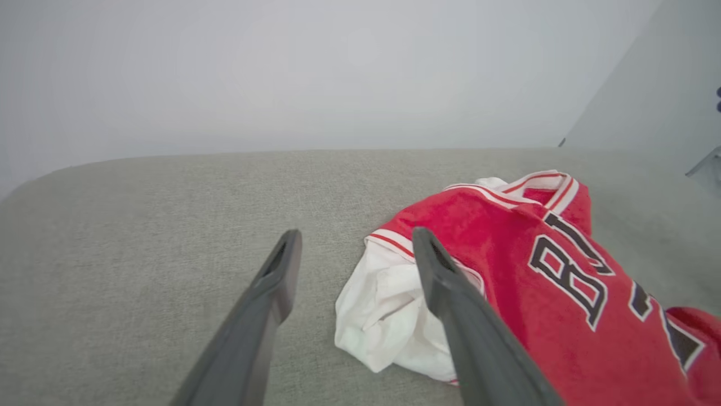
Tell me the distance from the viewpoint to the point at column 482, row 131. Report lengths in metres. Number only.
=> 0.625
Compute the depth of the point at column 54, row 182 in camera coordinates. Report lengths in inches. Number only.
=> 12.1
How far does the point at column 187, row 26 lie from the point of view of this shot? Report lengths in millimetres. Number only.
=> 360
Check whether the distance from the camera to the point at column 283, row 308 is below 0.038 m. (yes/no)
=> no
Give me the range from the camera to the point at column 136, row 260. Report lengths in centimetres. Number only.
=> 23.2
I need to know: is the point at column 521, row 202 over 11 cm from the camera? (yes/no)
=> yes
